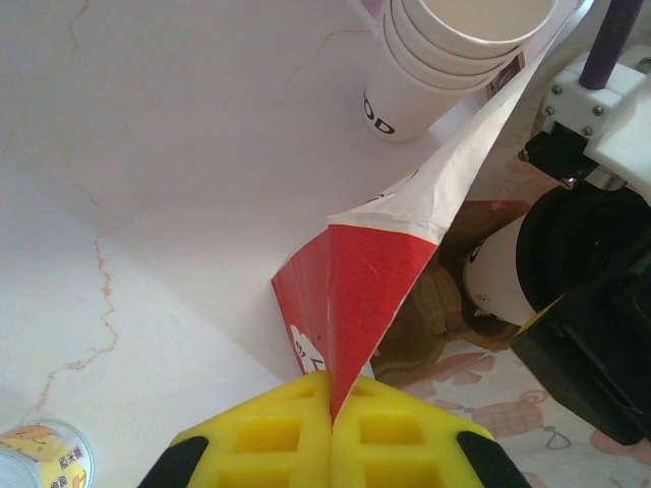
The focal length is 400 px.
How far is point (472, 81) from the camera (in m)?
0.243
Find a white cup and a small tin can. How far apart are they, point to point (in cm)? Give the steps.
White cup: pixel (478, 29), depth: about 20.4 cm
Small tin can: pixel (44, 452), depth: about 24.6 cm
Difference across the image: about 34.9 cm
Depth difference = 24.6 - 20.4 = 4.2 cm
Total distance = sqrt(difference across the image^2 + depth difference^2) = sqrt(34.9^2 + 4.2^2) = 35.2 cm
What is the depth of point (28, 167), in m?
0.313
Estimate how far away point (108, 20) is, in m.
0.341
